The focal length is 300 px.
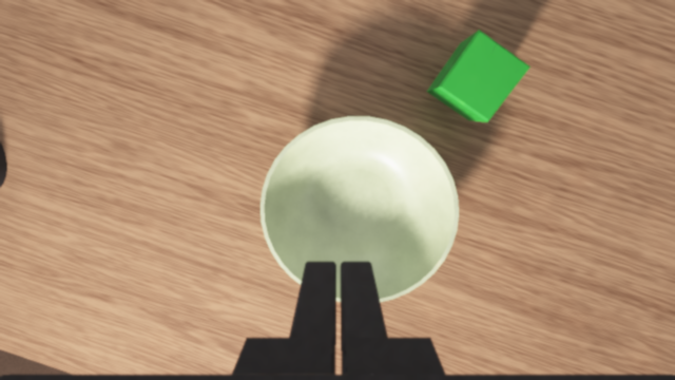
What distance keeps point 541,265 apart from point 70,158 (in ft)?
1.435

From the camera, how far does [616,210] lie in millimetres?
243

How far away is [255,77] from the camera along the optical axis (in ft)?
0.793

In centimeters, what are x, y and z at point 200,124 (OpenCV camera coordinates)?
(-11.8, -5.7, 25.5)

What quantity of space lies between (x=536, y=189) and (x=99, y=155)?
15.10 inches

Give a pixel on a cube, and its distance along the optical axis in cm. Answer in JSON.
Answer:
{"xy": [478, 77], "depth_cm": 19.0}

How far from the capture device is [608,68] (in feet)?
0.715

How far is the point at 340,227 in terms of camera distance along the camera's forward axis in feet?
0.866

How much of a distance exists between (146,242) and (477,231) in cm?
31.1

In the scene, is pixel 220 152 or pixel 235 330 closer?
pixel 220 152

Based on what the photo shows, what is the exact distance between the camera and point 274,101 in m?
0.245

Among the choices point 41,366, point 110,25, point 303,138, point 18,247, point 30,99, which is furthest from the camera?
point 41,366

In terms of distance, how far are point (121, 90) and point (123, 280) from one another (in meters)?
0.188

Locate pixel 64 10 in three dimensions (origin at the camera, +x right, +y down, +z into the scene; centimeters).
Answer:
(-22.2, -14.6, 24.2)

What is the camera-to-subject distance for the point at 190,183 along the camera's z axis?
27.0cm

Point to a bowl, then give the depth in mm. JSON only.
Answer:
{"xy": [361, 203], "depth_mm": 257}

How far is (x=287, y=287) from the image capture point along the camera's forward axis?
0.289 meters

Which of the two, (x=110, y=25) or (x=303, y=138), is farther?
(x=110, y=25)

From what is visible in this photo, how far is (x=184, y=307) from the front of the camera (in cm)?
30.6
